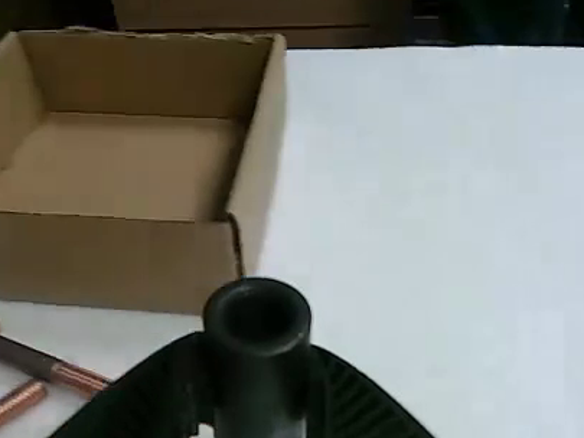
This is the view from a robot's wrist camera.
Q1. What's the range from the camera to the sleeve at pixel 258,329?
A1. 5.1 in from the camera.

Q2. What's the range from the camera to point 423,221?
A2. 12.4 in from the camera.

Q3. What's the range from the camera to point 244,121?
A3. 15.1 in from the camera.

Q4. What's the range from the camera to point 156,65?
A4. 14.3 in from the camera.

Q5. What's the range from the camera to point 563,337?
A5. 10.2 in from the camera.

